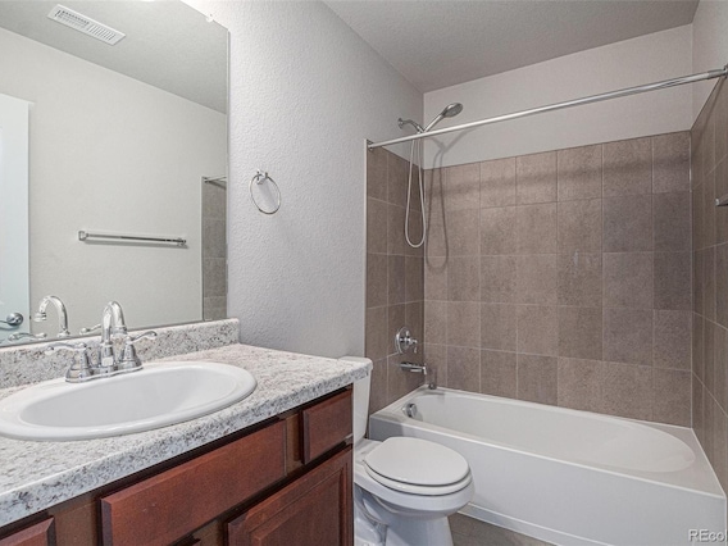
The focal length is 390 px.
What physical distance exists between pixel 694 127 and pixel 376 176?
162 cm

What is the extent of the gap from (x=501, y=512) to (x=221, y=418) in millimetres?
1689

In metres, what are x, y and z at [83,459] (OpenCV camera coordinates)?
(-0.38, 0.26, 0.53)

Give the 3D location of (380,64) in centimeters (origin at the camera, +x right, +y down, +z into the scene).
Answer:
(9, -122, 229)

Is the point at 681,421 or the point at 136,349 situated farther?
the point at 681,421

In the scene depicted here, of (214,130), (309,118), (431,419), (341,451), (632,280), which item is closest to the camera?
(341,451)

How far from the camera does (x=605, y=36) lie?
211 cm

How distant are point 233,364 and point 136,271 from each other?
1.33 feet

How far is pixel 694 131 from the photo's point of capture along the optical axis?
196 cm

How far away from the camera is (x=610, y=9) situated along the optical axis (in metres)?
1.88

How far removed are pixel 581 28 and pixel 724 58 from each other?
77cm

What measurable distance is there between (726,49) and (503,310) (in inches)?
61.1

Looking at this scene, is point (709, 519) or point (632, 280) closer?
point (709, 519)

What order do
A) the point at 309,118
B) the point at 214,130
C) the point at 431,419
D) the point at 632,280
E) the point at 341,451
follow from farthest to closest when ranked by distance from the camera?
the point at 431,419
the point at 632,280
the point at 309,118
the point at 214,130
the point at 341,451

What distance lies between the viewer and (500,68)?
96.3 inches

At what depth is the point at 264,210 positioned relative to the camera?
5.00 feet

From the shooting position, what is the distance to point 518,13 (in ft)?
6.26

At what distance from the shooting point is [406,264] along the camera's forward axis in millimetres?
2561

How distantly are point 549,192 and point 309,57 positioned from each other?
1553mm

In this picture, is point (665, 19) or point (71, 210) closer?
point (71, 210)

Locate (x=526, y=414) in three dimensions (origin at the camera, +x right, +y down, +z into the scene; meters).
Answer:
(0.97, 0.85, 2.34)

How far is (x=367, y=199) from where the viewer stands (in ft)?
7.11

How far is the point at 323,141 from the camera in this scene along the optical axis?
1.85 metres
